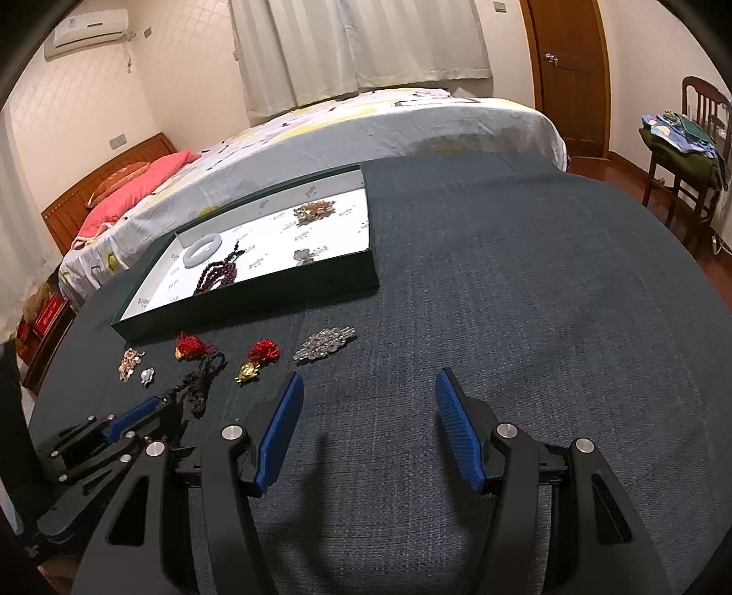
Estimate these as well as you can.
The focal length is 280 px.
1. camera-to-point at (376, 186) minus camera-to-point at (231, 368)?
7.0 in.
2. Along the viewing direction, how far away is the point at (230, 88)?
54.3 in.
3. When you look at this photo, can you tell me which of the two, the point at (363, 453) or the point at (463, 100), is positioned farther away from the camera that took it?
The point at (463, 100).
